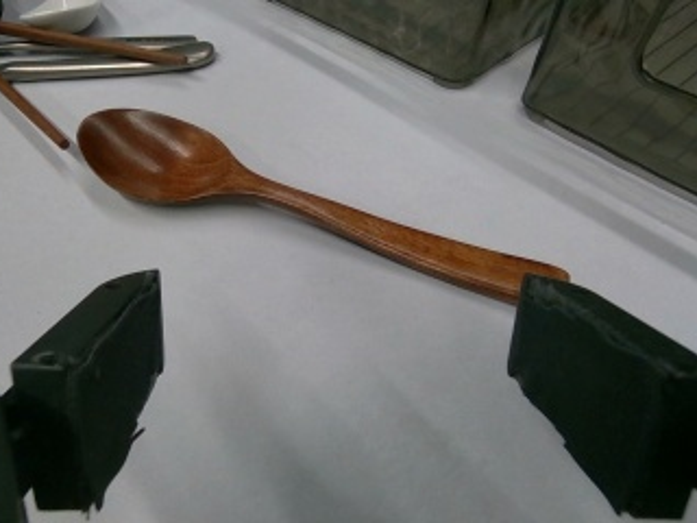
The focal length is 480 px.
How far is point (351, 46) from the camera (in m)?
0.240
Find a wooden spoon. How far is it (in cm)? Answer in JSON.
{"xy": [264, 190], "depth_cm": 16.9}
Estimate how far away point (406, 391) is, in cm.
13.1
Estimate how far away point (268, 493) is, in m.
0.118
